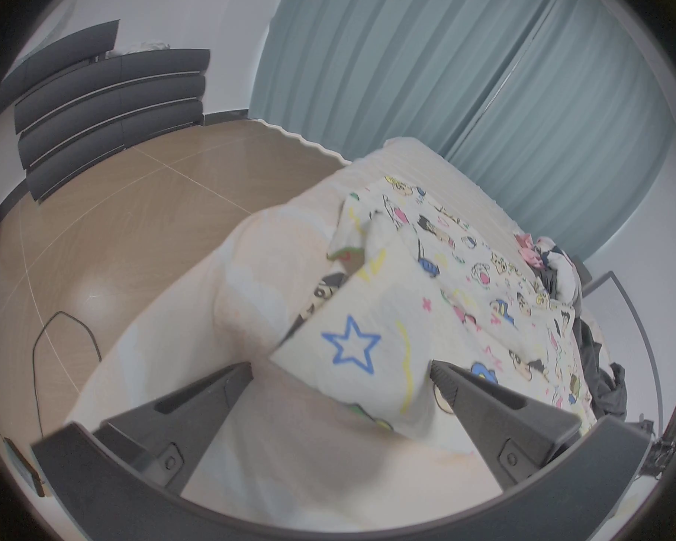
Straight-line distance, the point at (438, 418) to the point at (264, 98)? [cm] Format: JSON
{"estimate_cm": 207.3}
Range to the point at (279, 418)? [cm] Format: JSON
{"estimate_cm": 7.2}
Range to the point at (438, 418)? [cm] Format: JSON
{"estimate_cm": 8.1}
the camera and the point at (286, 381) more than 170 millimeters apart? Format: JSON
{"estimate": false}
